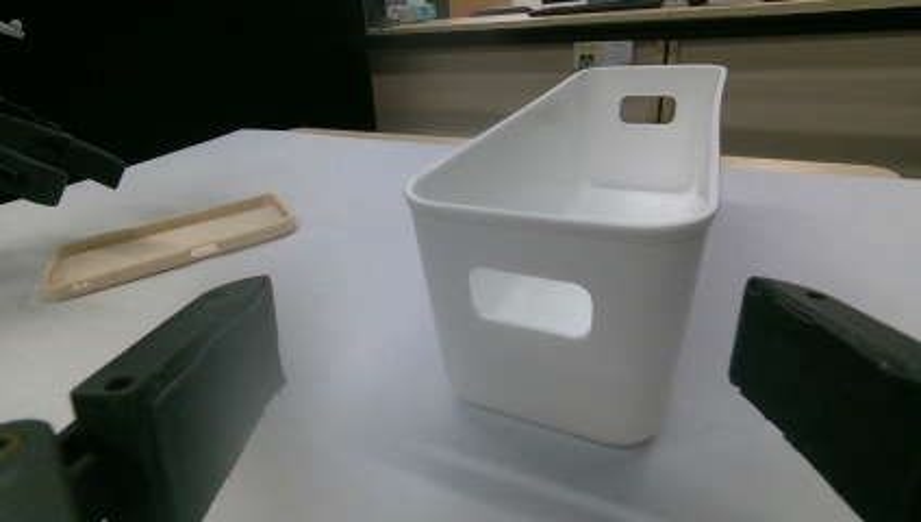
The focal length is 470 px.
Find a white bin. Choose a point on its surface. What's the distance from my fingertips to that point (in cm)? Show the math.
Where the fingertips would meet: pixel (496, 296), depth ~ 11.2 cm
White bin: pixel (576, 251), depth ~ 13.3 cm
Forward = object depth - fingertip depth = 13.3 - 11.2 = 2.1 cm
Right of the fingertips ~ 2.4 cm
Down from the fingertips ~ -1.1 cm
Straight-line distance = sqrt(forward**2 + right**2 + down**2) = sqrt(2.1**2 + 2.4**2 + (-1.1)**2) = 3.4 cm
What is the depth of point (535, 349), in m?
0.163
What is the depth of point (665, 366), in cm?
15.0
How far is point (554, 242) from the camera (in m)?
0.135
